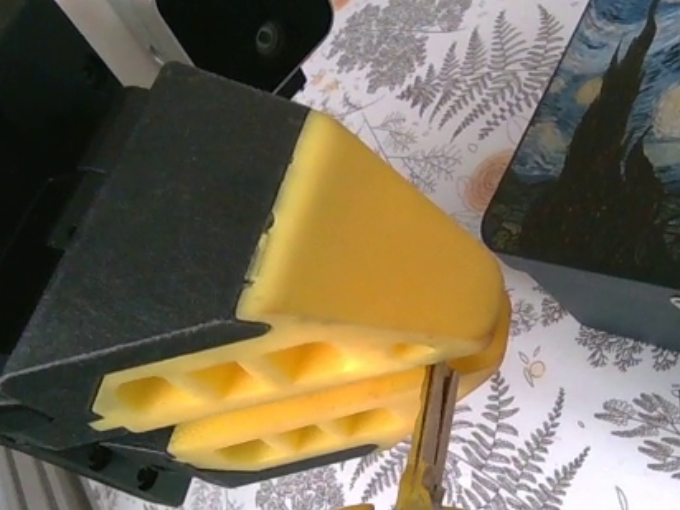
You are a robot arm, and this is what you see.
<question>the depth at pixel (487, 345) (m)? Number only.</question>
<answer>0.095</answer>
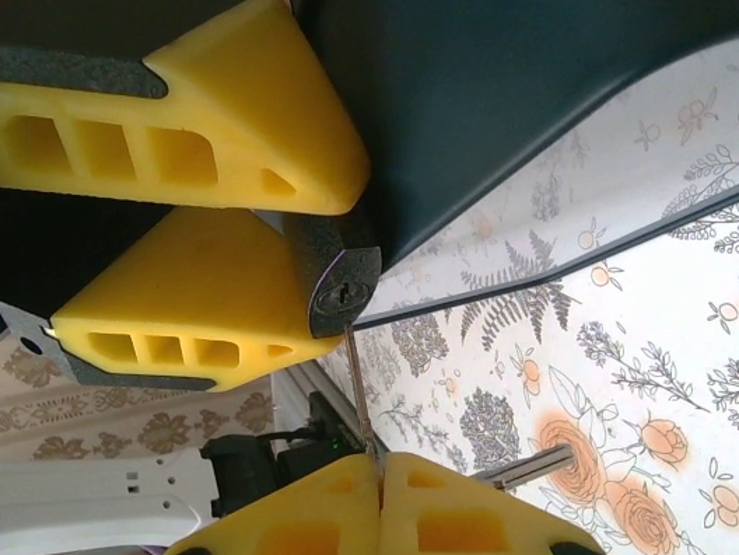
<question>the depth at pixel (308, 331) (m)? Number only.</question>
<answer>0.118</answer>
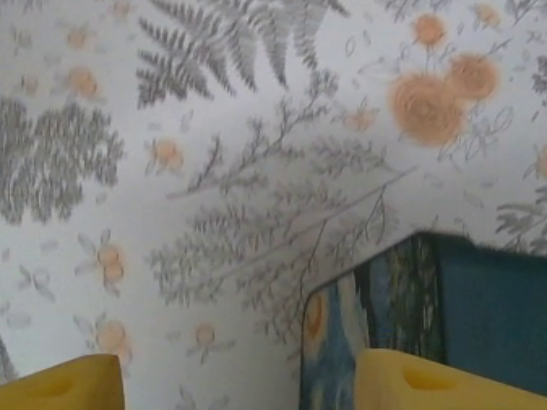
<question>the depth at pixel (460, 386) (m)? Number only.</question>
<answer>0.081</answer>
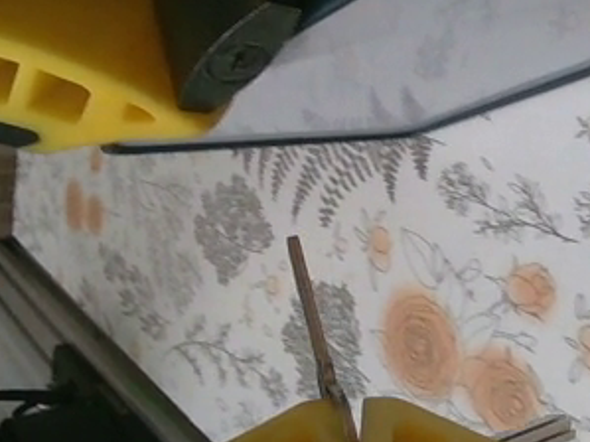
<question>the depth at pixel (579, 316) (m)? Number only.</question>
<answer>0.233</answer>
